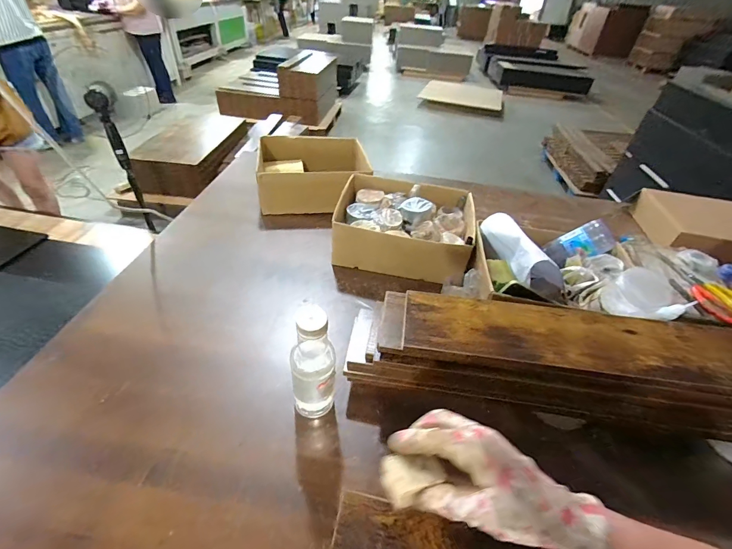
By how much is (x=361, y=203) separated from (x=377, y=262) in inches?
6.92

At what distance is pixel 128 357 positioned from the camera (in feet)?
1.940

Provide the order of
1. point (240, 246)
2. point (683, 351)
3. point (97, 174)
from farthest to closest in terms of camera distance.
point (97, 174)
point (240, 246)
point (683, 351)

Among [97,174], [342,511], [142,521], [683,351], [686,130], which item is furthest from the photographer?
[97,174]

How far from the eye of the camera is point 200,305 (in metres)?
0.701

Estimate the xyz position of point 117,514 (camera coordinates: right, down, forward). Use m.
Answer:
(-0.316, 0.304, 0.431)

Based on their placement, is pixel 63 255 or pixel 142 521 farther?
pixel 63 255

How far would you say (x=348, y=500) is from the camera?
0.328 m

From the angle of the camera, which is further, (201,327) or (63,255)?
(63,255)

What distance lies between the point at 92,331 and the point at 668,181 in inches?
101.38

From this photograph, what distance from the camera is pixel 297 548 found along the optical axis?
0.419 metres

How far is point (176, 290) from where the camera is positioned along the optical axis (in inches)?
28.22

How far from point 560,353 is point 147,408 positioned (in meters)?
0.633

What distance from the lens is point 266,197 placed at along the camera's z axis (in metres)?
0.900

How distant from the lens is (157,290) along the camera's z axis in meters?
0.709

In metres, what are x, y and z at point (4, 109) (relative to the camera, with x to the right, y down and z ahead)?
(-1.592, -0.728, 1.495)

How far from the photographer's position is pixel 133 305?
26.22 inches

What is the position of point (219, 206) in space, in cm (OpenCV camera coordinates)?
(-40.3, -18.6, 93.2)

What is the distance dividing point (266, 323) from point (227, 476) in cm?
28.0

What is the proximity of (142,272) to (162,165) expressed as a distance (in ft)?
5.465

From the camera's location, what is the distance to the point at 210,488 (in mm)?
458

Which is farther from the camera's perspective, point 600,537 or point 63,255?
point 63,255

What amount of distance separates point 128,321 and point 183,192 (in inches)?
72.75
